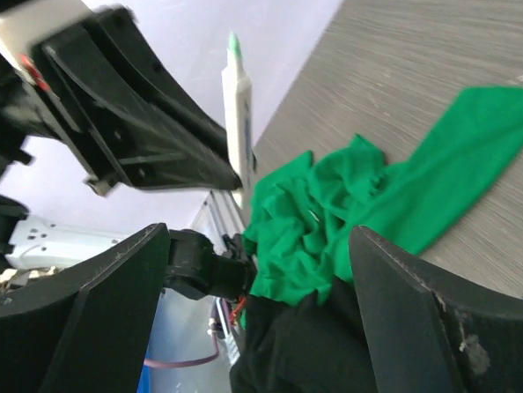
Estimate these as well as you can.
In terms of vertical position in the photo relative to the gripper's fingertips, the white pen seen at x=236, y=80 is further up.
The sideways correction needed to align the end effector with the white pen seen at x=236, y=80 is 9 mm to the left.
